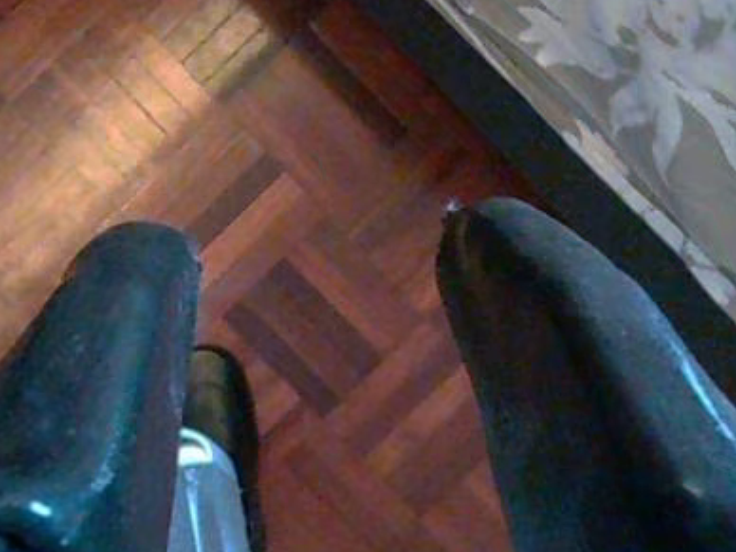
How far from the camera would you say point (716, 109) is?
Options: 11.2 inches | 6.0 inches
Answer: 11.2 inches
Next, the distance between point (262, 349) and point (638, 327).
Options: 22.9 inches | 10.8 inches
Answer: 22.9 inches
Which is the more distant of point (562, 272) and point (262, 349)?
Options: point (562, 272) | point (262, 349)
Answer: point (262, 349)
Say whether point (139, 198) is located less than 10 inches from the camera that shot this.
Options: Yes | No
Answer: No
Does point (359, 247) fall at a range of less than 40 inches from the camera?
Options: No | Yes
Answer: Yes
